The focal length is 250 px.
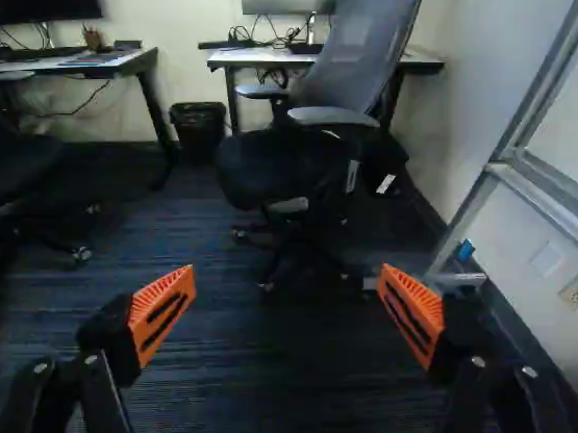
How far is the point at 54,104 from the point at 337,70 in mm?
2147

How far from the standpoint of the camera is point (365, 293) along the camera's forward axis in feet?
3.630

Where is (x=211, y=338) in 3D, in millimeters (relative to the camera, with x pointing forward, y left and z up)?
(939, 296, -467)

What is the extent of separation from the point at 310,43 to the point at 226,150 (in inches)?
42.68

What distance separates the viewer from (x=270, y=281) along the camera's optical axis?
109.7cm

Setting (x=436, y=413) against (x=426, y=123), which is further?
(x=426, y=123)

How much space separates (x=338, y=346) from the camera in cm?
93.9

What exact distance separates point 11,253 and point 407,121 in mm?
2386

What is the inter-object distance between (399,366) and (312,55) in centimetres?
149.5

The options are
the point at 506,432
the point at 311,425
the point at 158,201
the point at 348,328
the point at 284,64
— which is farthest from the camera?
the point at 158,201

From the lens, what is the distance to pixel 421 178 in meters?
1.564

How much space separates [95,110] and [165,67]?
26.50 inches

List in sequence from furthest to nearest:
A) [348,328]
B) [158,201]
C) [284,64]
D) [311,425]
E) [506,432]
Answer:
1. [158,201]
2. [284,64]
3. [348,328]
4. [311,425]
5. [506,432]

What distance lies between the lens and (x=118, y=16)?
4.792 ft

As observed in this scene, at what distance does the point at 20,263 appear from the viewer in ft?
3.775

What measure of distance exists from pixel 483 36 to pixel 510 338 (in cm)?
124.4

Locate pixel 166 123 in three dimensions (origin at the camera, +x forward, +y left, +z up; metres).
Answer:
(1.910, 0.966, 0.731)

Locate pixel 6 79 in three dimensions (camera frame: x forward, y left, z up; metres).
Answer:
(0.946, 1.166, 0.567)

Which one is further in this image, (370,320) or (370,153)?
(370,153)

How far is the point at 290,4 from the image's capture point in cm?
138.5

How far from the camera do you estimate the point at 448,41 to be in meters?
1.260

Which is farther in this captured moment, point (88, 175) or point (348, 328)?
point (88, 175)

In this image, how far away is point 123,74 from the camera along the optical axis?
1208mm
